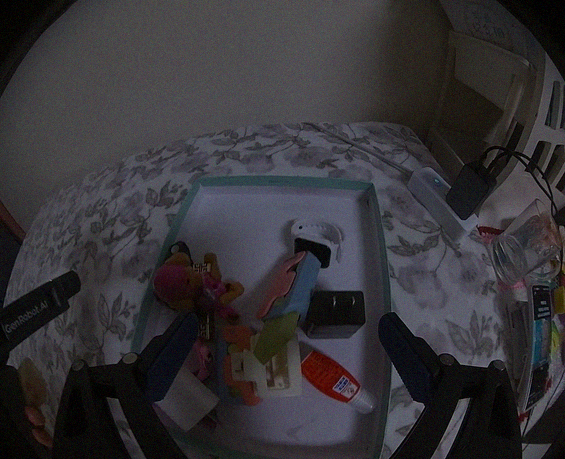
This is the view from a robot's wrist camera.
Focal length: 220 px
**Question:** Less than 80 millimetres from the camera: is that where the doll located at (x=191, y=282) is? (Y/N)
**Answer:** N

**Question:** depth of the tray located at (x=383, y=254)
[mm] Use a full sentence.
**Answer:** Relative to the camera, the tray located at (x=383, y=254) sits at a depth of 197 millimetres.

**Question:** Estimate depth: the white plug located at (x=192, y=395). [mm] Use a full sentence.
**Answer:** Measured from the camera, the white plug located at (x=192, y=395) is 123 millimetres away.

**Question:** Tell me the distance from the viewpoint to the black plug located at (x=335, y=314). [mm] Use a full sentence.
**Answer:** The black plug located at (x=335, y=314) lies at roughly 144 millimetres from the camera.

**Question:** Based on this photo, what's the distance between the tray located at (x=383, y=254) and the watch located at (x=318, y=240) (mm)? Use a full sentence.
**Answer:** The segment joining the tray located at (x=383, y=254) and the watch located at (x=318, y=240) has a length of 67 millimetres.

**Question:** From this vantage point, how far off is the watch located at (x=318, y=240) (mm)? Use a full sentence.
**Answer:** The camera sees the watch located at (x=318, y=240) at a depth of 196 millimetres.

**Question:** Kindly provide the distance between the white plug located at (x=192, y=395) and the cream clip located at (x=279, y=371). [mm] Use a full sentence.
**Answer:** The distance from the white plug located at (x=192, y=395) to the cream clip located at (x=279, y=371) is 70 millimetres.

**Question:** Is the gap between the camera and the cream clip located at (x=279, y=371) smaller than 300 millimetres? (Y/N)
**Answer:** Y

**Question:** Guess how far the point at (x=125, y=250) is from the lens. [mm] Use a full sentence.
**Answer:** Seen from the camera, the point at (x=125, y=250) lies at a depth of 255 millimetres.

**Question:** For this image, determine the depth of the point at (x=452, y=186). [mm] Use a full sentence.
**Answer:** The point at (x=452, y=186) lies at roughly 203 millimetres from the camera.

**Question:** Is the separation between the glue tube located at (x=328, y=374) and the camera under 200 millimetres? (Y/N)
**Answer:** Y

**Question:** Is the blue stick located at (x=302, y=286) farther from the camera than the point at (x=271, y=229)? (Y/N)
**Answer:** N

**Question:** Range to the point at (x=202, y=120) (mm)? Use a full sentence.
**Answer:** The camera sees the point at (x=202, y=120) at a depth of 392 millimetres.

